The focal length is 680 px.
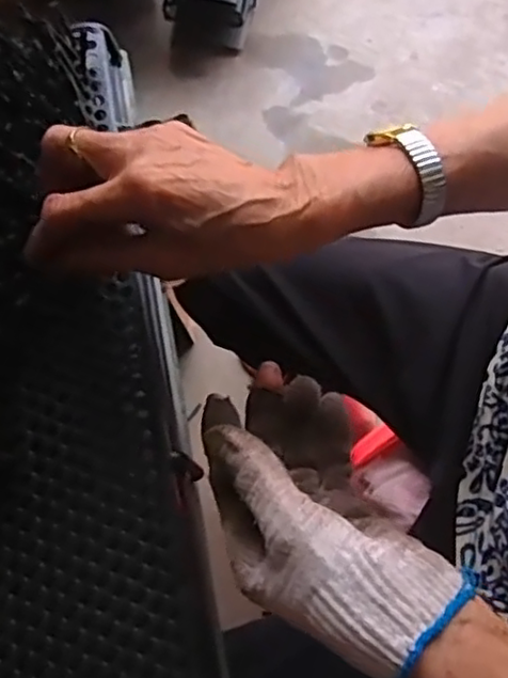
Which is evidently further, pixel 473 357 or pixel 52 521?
pixel 473 357

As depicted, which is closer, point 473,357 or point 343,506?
point 343,506

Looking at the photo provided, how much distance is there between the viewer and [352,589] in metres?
0.28

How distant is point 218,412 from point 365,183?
144mm

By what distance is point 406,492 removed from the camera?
1.831ft

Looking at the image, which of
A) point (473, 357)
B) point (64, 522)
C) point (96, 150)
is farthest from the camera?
point (473, 357)

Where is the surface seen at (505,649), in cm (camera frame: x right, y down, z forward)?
(10.5, 12.8, 28.4)

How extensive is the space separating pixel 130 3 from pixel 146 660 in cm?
129.1

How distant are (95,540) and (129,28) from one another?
124.6cm

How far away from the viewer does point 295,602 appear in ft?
0.96

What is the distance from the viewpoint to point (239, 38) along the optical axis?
4.186ft

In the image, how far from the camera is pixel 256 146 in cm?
127.1

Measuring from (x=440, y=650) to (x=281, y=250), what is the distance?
0.19 metres

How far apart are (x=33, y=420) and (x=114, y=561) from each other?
8.9 centimetres

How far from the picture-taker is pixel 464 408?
0.50 m

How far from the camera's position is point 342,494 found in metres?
0.36

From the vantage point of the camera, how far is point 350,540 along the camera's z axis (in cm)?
29.0

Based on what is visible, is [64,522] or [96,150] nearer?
[96,150]

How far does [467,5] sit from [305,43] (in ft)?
1.08

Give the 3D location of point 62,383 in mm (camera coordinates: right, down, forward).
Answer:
(-106, 24, 389)

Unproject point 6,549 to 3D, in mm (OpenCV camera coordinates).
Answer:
(-128, 109, 372)

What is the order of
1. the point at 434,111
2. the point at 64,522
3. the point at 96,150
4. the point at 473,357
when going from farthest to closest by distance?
the point at 434,111
the point at 473,357
the point at 64,522
the point at 96,150

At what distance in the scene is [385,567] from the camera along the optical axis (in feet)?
0.94
